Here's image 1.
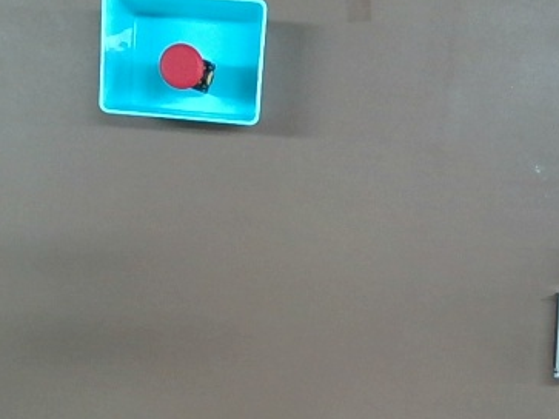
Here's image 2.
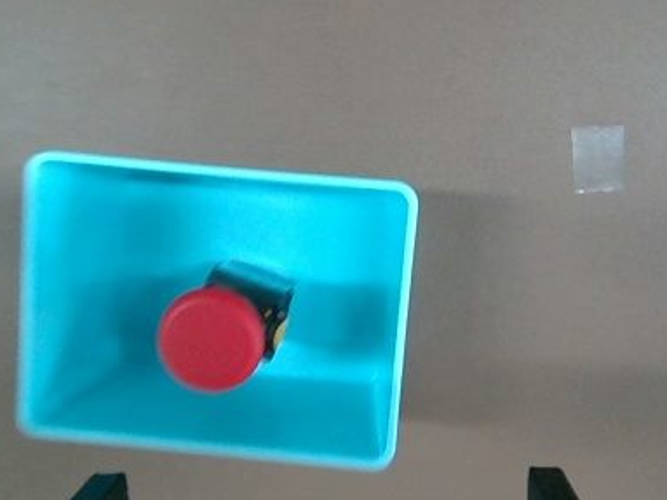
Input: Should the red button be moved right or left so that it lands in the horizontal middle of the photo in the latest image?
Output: Right.
